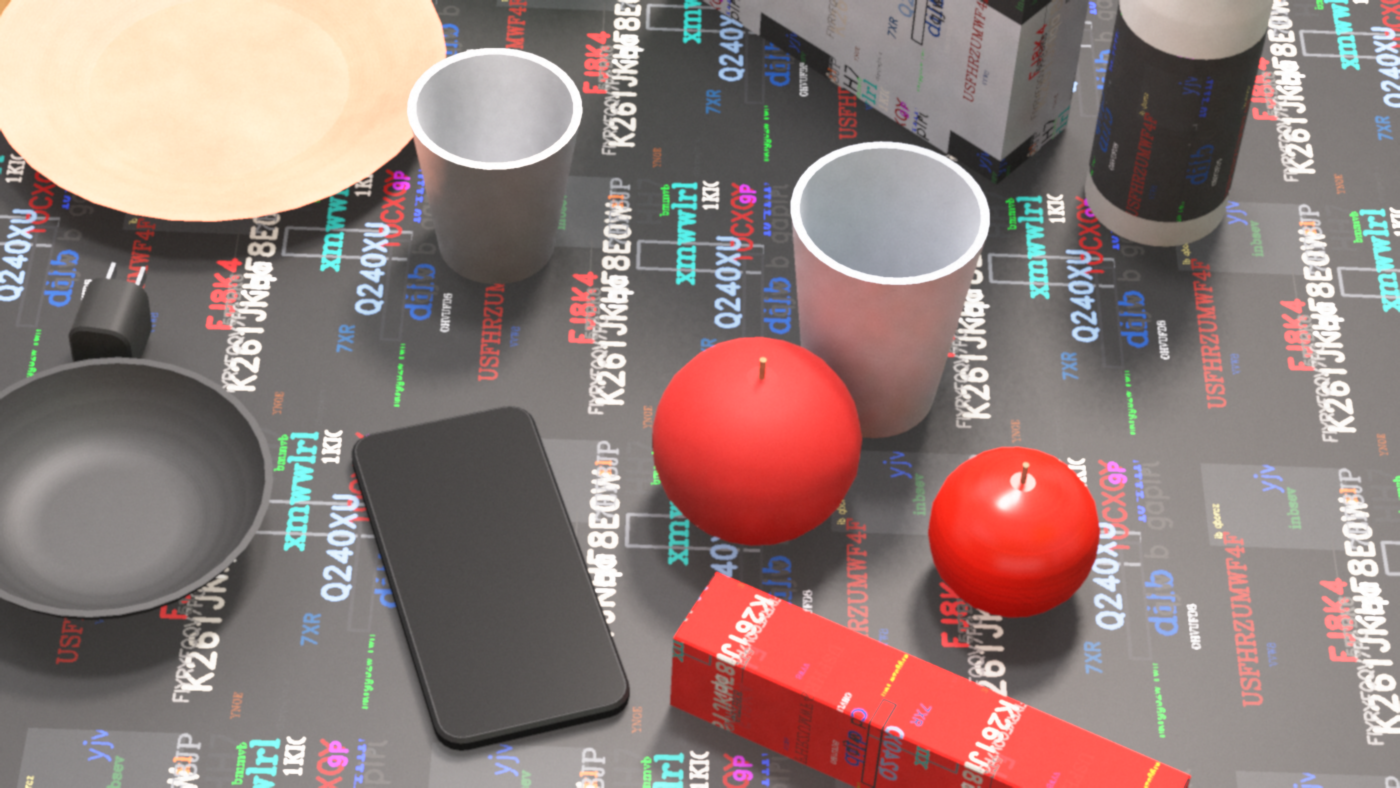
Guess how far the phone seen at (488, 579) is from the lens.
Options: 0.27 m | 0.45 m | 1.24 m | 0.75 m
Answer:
1.24 m
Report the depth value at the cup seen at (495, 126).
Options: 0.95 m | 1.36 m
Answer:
1.36 m
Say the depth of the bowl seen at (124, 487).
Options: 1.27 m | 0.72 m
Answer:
1.27 m
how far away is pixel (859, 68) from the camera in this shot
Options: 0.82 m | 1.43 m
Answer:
1.43 m
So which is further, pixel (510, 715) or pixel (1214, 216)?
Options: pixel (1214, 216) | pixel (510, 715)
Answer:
pixel (1214, 216)
